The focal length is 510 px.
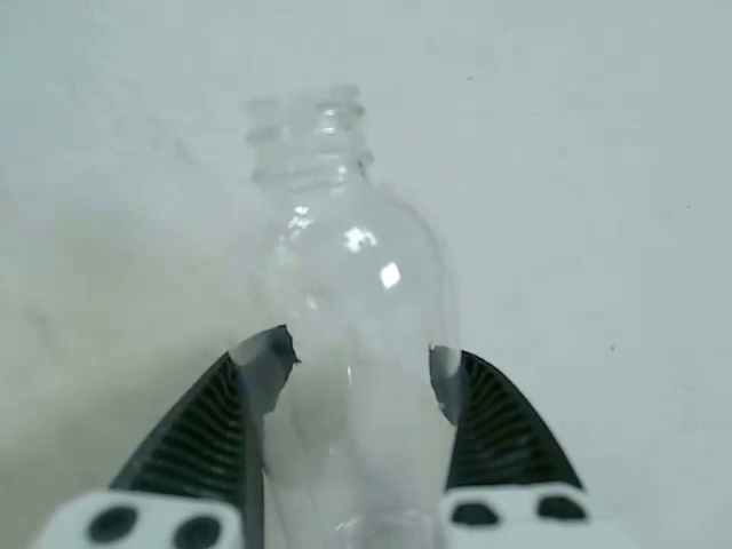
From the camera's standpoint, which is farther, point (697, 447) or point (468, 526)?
point (697, 447)

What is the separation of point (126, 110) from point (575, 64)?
161 millimetres

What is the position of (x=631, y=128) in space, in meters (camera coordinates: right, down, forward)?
(0.101, -0.058, 0.204)

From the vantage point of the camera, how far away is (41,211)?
0.419ft

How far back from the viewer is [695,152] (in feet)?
0.70

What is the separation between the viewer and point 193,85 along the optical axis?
0.484ft

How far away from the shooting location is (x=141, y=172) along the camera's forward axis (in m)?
0.14

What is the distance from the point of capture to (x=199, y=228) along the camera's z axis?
0.14m

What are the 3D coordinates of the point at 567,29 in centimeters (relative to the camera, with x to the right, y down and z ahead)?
(7.5, -9.6, 20.2)

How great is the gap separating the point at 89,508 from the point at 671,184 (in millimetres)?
217

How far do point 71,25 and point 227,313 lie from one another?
0.291 feet

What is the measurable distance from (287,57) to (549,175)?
3.87 inches

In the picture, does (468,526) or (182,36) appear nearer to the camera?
(468,526)

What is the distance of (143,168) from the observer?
0.14 metres

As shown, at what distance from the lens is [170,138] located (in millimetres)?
142

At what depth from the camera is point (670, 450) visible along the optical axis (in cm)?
17.7

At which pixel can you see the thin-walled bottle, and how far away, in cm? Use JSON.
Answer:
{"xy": [344, 263], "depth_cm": 14.7}

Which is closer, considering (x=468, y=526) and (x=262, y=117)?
(x=468, y=526)
